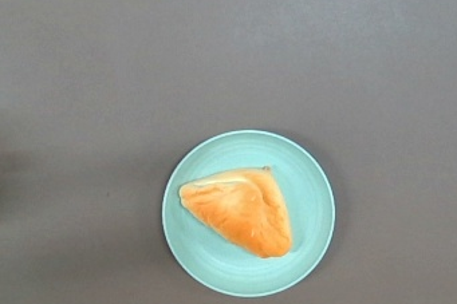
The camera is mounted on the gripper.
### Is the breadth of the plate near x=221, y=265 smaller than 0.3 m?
yep

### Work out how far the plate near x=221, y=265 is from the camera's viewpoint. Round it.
Looks like 24 in.

